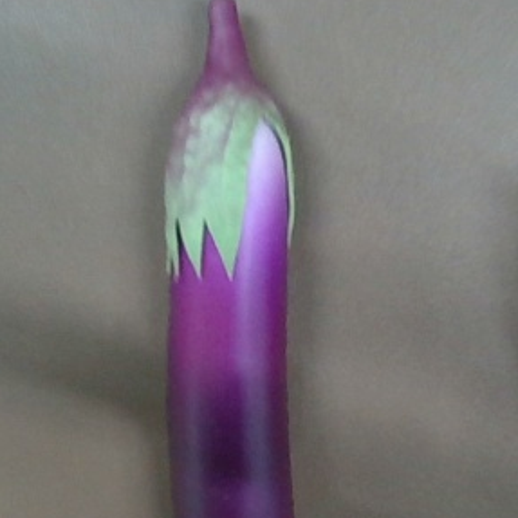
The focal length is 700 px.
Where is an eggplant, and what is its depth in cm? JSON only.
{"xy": [228, 168], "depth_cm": 19.0}
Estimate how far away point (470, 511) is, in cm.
26.0
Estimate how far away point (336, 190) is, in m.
0.23
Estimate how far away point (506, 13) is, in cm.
21.0
